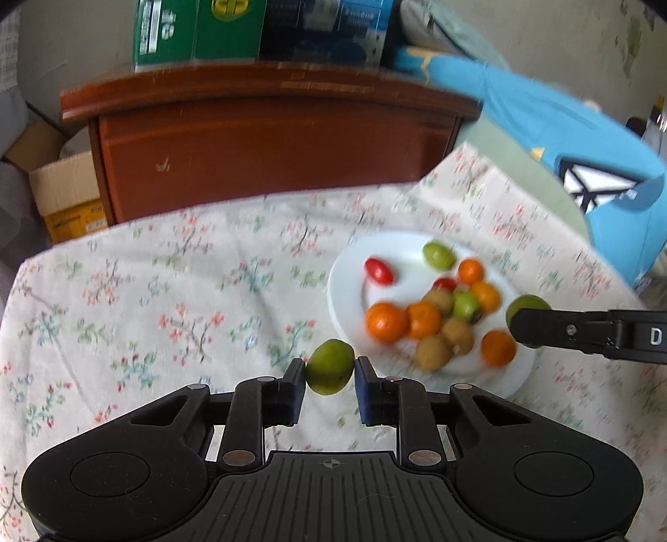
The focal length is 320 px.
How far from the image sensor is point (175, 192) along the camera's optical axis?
29.8 centimetres

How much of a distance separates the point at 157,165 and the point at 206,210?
7.7 centimetres

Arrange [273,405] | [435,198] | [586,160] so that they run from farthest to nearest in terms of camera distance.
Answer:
[435,198], [586,160], [273,405]

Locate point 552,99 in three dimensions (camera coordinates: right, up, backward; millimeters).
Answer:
(264, 214, -275)

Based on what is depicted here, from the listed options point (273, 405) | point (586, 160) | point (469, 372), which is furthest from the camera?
point (586, 160)

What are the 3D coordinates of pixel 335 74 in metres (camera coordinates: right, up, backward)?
(0.002, 0.195, -0.271)

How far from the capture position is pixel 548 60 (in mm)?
768

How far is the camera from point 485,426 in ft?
0.214

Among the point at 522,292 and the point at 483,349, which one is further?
the point at 522,292

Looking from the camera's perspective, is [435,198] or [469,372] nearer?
[469,372]

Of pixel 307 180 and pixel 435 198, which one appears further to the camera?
pixel 435 198

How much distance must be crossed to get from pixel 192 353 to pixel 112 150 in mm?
208

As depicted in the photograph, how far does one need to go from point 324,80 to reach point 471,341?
27.2cm

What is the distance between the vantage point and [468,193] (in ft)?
1.352

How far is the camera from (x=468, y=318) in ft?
0.847

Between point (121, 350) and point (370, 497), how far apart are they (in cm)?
22.8

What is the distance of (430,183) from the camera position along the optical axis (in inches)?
16.85

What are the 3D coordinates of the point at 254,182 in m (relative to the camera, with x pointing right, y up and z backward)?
(-0.088, 0.099, -0.337)

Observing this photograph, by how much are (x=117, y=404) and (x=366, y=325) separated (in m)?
0.198

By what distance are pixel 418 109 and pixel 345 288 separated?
0.254 meters

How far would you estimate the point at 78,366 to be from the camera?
0.579ft

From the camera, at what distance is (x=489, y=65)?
0.357 m

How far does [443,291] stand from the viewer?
10.45 inches
